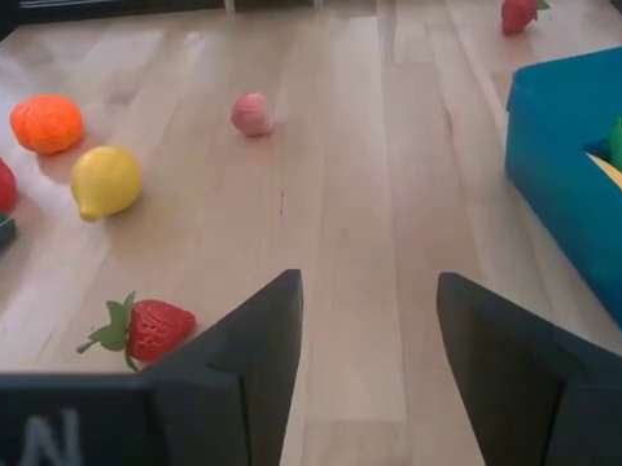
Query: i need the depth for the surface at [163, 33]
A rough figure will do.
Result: 503 mm.
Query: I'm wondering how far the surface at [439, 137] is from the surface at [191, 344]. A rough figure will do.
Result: 290 mm.
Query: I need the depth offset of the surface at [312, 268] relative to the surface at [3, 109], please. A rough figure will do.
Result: -173 mm.
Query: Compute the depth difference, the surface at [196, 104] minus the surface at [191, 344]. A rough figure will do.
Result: 322 mm.
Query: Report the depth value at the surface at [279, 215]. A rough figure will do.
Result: 286 mm.
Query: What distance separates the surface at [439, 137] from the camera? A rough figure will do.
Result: 318 mm.
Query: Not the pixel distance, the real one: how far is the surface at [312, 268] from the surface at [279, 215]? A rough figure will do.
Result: 51 mm.
